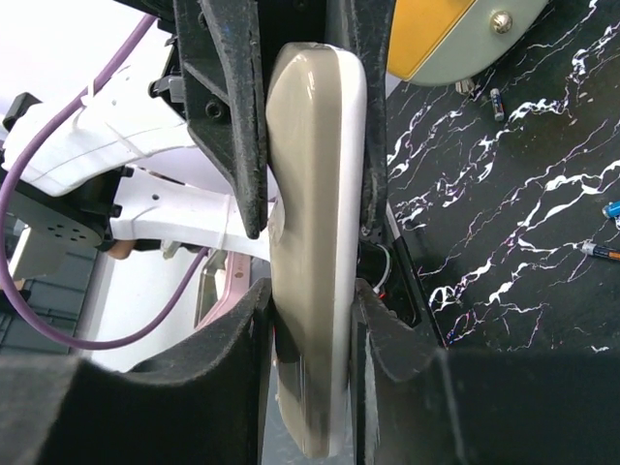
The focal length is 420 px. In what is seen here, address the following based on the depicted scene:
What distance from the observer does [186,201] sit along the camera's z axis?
1.482 ft

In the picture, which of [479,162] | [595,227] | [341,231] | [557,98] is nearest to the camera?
[341,231]

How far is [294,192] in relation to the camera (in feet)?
0.334

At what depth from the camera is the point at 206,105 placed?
154 millimetres

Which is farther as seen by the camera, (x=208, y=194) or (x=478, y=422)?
(x=208, y=194)

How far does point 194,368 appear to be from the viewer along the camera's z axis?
0.230 feet

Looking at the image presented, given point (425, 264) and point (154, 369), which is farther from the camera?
point (425, 264)

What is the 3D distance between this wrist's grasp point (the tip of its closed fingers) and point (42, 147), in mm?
293

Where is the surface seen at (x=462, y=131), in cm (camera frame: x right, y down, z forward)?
(19.3, -12.8, 52.0)

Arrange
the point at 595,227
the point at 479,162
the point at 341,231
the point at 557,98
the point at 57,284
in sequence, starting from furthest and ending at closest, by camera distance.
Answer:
the point at 57,284 > the point at 479,162 > the point at 557,98 > the point at 595,227 > the point at 341,231

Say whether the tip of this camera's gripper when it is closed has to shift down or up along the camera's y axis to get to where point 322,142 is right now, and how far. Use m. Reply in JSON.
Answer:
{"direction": "up", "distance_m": 0.039}

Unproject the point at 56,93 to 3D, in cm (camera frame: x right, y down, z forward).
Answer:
(-38.1, -20.9, 65.3)

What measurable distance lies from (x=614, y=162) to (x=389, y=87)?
0.416 meters

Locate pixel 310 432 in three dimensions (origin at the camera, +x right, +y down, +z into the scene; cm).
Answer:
(0.0, 6.5, 13.5)

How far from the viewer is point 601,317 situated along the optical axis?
320 millimetres

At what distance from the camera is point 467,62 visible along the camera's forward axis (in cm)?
47.5

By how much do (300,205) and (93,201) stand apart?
0.377 meters

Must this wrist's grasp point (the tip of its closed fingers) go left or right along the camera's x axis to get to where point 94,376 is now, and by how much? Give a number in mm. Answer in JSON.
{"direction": "left", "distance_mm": 20}

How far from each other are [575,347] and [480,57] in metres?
0.329

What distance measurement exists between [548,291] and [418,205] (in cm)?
21.5

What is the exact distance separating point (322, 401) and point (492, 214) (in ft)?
1.231

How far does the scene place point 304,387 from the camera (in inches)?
4.98

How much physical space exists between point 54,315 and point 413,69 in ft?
7.697

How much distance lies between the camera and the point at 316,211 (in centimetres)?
10.0

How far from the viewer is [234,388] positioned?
76 millimetres

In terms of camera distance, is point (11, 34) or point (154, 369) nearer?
point (154, 369)

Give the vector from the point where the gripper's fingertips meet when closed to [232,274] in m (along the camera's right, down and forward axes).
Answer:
(-0.169, 0.074, 0.785)
